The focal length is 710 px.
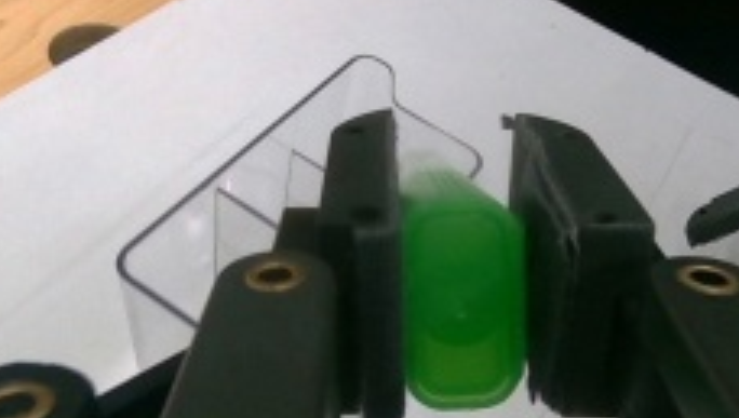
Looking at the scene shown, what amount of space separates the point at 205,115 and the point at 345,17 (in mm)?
126

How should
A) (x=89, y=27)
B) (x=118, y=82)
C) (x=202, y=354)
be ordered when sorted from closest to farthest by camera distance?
(x=202, y=354), (x=118, y=82), (x=89, y=27)

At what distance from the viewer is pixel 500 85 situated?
43.5cm

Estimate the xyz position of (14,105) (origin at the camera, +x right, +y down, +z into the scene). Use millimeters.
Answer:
(-173, -50, 355)

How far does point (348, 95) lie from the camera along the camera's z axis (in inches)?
10.65

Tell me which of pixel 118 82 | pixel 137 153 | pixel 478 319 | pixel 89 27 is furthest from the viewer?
pixel 89 27

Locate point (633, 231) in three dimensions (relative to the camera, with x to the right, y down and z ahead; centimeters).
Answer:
(3.2, 0.3, 8.5)

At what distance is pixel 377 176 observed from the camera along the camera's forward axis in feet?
0.32

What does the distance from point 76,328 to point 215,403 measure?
247 millimetres

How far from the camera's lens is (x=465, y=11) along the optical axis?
479 mm

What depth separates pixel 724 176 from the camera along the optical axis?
1.377 ft

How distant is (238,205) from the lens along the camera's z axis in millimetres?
236

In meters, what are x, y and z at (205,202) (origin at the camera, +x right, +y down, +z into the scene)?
(-0.050, -0.002, 0.221)

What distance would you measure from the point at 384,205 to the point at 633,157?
14.24 inches

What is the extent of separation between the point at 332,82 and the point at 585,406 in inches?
7.14

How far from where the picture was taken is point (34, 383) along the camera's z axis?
6.6cm

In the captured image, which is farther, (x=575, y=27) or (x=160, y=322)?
(x=575, y=27)

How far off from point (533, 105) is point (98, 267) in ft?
0.87

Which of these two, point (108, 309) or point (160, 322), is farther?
point (108, 309)

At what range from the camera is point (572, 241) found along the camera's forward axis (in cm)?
8.6

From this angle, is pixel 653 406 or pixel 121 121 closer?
pixel 653 406

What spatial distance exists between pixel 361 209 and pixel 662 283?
0.123 feet

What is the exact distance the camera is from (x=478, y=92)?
0.43 m
